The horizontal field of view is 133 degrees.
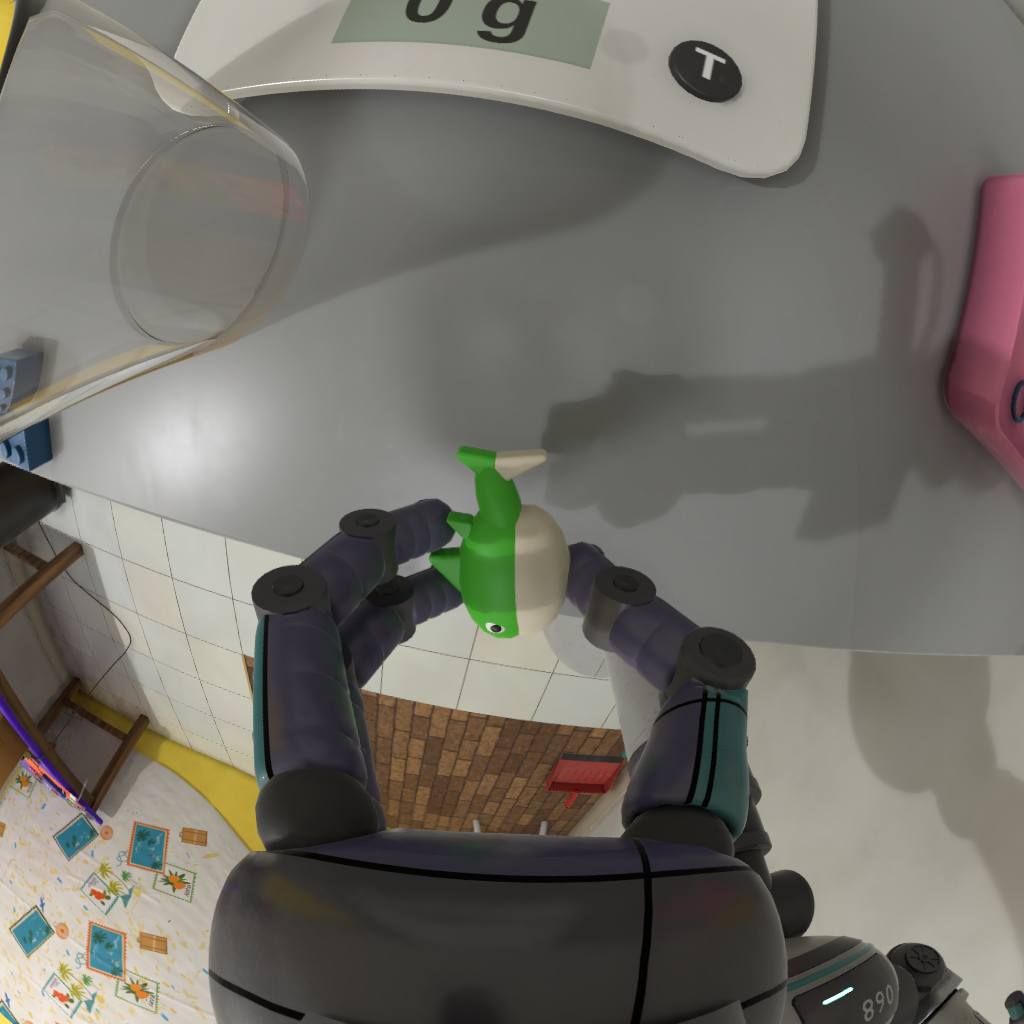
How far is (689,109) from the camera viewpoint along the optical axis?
6.2cm

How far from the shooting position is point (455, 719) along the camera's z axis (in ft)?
4.21

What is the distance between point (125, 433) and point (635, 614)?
0.17 m

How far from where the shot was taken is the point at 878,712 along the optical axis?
1.768 ft

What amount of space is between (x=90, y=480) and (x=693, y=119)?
228 mm

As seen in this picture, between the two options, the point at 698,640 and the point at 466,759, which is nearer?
the point at 698,640

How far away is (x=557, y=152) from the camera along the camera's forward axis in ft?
0.27

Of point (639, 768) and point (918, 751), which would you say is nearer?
point (639, 768)

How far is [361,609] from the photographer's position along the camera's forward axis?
77mm

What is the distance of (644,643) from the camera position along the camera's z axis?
0.228 feet

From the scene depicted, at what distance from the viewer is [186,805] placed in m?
1.25

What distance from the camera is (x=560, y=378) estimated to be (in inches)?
4.28

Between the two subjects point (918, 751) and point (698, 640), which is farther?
point (918, 751)

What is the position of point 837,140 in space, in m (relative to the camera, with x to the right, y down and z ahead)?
(0.098, -0.112, 0.072)

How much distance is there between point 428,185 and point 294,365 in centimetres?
5.9

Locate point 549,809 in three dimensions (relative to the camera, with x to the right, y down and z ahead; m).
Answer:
(0.160, 1.266, 1.576)

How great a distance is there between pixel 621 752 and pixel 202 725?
5.642 ft

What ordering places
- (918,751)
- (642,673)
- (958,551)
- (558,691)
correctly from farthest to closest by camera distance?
1. (558,691)
2. (918,751)
3. (958,551)
4. (642,673)

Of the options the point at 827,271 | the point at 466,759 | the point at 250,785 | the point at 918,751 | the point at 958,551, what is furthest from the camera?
the point at 250,785

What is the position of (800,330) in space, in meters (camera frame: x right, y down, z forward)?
(0.083, -0.052, 0.100)

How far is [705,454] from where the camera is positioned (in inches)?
4.62

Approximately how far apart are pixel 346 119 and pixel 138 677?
213.4cm

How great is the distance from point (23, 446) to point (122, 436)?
0.193 feet
